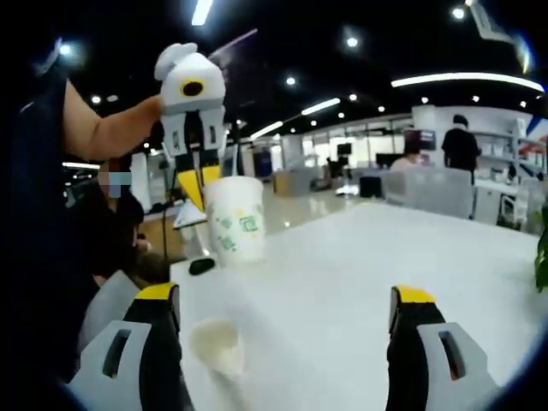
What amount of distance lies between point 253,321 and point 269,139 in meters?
6.084

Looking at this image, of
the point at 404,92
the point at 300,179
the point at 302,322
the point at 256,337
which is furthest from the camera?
the point at 300,179

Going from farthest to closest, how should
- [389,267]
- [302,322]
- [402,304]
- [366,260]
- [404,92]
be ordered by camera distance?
[404,92] → [366,260] → [389,267] → [302,322] → [402,304]

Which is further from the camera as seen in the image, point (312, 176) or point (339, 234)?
point (312, 176)

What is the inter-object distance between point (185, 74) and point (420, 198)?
118.1 cm

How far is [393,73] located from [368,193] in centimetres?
302.8

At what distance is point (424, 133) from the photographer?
2030mm

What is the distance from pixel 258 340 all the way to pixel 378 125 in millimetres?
6277

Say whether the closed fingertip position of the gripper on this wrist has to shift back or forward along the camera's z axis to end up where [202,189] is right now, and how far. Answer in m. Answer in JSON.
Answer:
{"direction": "forward", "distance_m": 0.052}

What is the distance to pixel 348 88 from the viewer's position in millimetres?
3380

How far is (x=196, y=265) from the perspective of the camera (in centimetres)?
53.4

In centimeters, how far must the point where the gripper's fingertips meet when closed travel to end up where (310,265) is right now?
41.8

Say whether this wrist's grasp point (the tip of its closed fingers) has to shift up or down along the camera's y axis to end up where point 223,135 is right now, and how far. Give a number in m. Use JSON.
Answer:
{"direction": "up", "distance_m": 0.144}

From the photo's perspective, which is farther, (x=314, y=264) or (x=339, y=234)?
(x=339, y=234)

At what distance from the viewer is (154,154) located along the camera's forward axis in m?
5.438

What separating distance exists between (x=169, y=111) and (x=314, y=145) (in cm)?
601.8

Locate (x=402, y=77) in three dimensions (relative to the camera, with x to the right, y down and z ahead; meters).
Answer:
(2.443, -2.681, 2.368)

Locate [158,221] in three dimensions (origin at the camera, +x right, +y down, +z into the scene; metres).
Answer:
(-1.292, 0.138, 1.569)

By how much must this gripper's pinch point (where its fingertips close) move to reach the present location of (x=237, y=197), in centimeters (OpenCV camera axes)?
(-5.5, -6.6, 4.4)

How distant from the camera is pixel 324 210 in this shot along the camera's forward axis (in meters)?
4.033

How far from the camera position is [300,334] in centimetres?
28.3

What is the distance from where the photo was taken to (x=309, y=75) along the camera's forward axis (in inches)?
113.48

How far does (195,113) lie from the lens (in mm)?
187

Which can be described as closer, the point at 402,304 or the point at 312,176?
the point at 402,304

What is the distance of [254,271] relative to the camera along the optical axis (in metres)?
0.529

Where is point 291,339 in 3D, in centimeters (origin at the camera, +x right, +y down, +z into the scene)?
(1.6, 24.4, 27.3)

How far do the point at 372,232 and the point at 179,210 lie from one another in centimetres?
184.0
